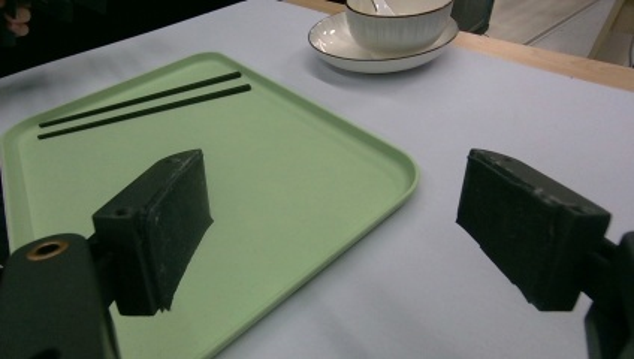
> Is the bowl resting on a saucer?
Yes, it is.
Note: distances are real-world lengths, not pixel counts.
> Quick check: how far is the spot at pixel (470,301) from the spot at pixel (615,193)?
0.137 meters
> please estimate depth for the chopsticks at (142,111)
0.367 meters
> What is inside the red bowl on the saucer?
The bowl is white, not red; a spoon is in it.
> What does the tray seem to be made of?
Plastic.
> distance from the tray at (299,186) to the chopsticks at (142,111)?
0.229 meters
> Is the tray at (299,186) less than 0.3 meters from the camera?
yes
